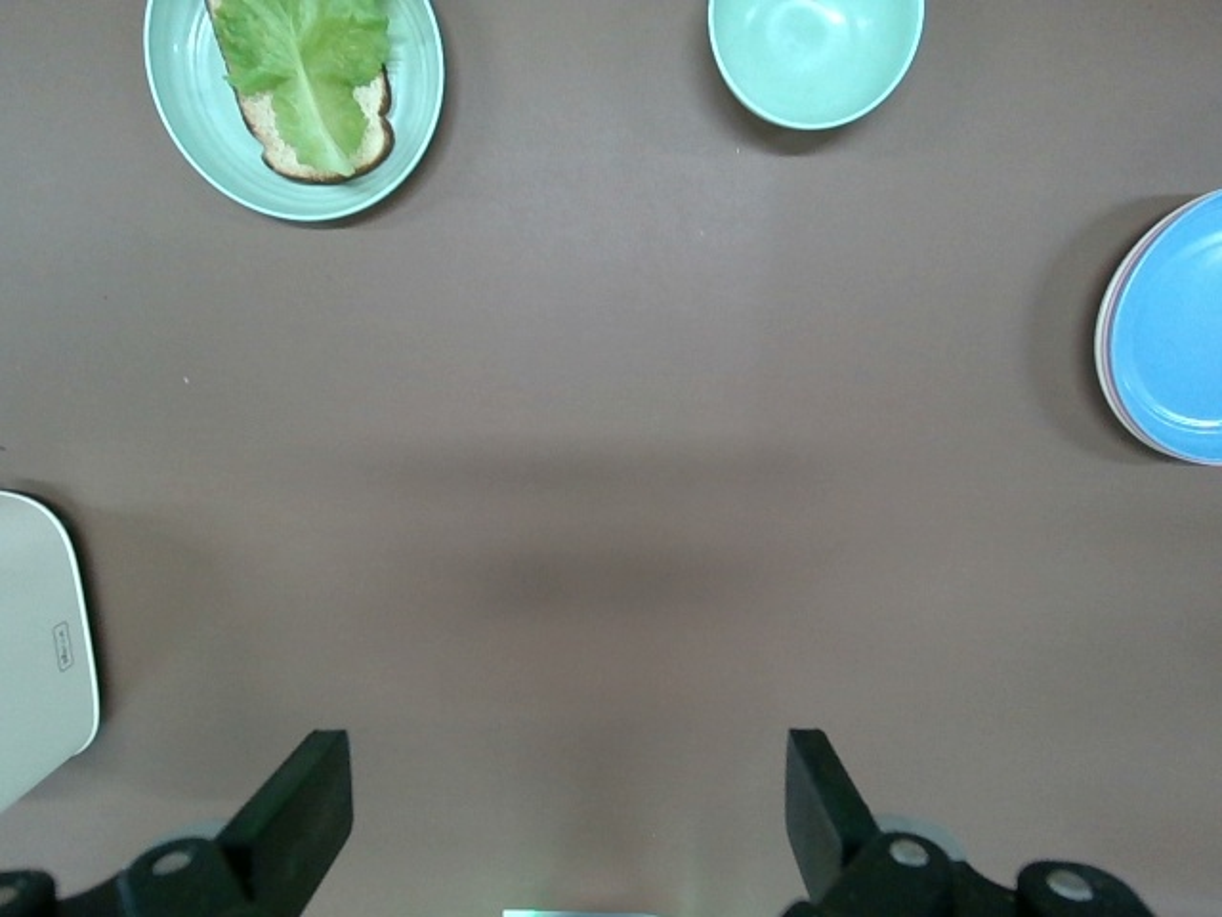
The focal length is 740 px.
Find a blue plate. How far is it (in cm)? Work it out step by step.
Pixel: (1165, 339)
Edges: (1164, 226), (1164, 451)
Size in the image = 451 - 226 = 225 px
Actual size ≈ 16.2 cm
Distance from the camera = focal length · actual size / size in the image = 740 · 16.2 / 225 = 53.3 cm
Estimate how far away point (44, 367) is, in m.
0.56
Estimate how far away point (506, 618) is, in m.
0.60
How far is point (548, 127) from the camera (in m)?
0.52
